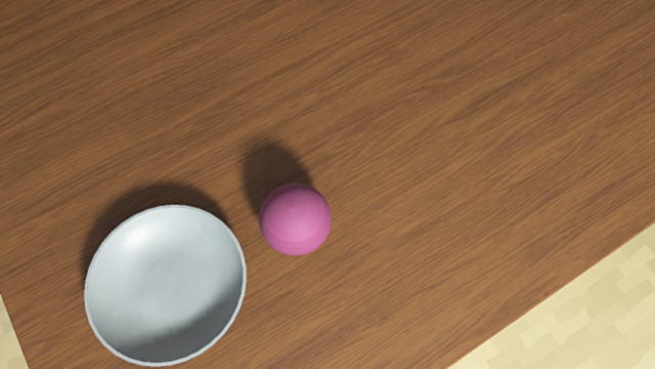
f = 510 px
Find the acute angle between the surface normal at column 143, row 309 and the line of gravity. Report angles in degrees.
0 degrees

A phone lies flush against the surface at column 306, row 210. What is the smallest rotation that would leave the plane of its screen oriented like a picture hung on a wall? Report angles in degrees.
68 degrees

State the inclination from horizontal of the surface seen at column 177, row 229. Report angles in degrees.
35 degrees

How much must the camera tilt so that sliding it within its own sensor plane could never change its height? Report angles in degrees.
22 degrees

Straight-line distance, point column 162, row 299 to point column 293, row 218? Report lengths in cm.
16.4 cm

